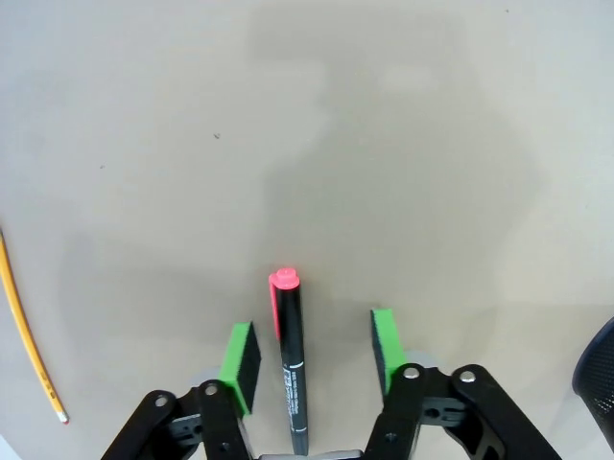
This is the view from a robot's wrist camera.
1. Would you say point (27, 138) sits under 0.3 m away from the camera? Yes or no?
Yes
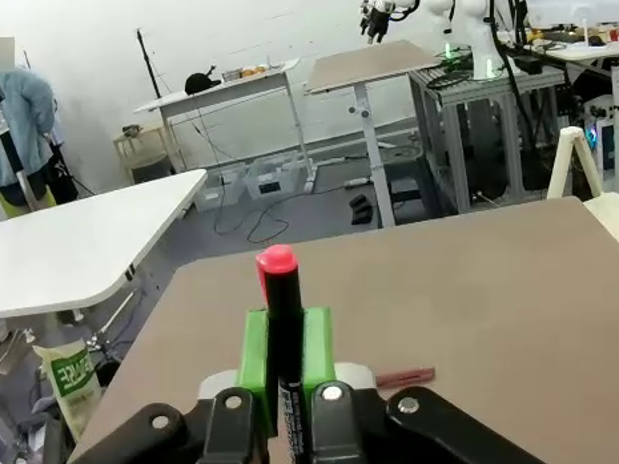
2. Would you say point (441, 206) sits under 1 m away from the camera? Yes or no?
No
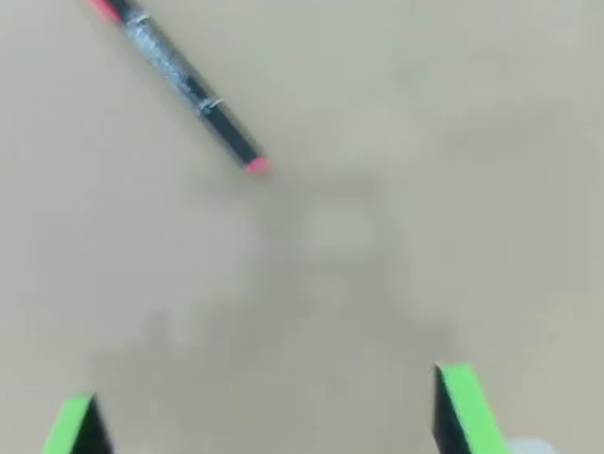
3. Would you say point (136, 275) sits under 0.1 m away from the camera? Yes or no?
No
